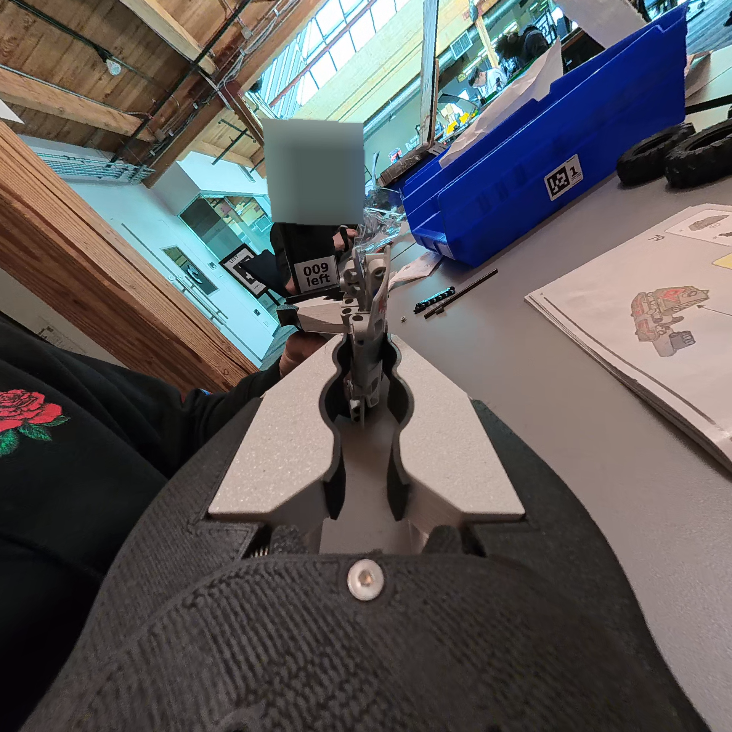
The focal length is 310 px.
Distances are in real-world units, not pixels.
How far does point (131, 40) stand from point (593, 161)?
491.2 centimetres

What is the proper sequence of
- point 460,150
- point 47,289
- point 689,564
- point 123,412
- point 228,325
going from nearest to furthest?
point 689,564, point 123,412, point 460,150, point 47,289, point 228,325

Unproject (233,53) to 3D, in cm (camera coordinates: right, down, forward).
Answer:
(-162.9, -384.6, 377.6)

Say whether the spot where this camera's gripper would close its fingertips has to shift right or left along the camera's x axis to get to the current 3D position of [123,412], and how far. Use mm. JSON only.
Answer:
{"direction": "left", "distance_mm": 251}

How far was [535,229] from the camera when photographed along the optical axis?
1.224 feet

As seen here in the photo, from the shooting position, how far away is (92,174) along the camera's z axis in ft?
11.691

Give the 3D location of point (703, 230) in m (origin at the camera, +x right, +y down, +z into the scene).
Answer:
(0.226, -0.091, 0.206)

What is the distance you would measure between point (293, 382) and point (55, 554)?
0.742 feet

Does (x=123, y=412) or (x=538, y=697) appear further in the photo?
(x=123, y=412)

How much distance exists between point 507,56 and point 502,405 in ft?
14.263

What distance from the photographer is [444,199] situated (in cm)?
34.5

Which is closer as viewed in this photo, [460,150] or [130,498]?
[130,498]

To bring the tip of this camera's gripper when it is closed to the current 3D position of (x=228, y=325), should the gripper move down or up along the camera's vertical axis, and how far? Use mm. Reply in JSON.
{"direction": "up", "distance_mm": 545}

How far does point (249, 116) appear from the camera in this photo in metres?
4.292

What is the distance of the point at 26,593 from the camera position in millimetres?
175

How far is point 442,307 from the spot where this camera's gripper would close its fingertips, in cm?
23.1

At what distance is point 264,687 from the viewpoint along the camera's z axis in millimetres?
39

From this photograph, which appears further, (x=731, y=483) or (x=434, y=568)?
(x=731, y=483)

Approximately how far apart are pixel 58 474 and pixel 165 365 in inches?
25.49

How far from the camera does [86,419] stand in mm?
269

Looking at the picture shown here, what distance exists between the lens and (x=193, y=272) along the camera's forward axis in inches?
169.50

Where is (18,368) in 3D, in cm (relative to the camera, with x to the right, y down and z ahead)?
(-30.3, 0.2, 26.7)

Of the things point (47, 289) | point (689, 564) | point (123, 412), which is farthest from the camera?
point (47, 289)

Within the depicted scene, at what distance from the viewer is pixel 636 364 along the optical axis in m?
0.159

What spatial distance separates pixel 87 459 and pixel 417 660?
0.311 metres

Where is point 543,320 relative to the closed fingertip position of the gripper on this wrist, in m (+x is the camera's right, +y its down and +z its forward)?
(0.139, -0.021, 0.087)

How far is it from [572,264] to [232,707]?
33.4 cm
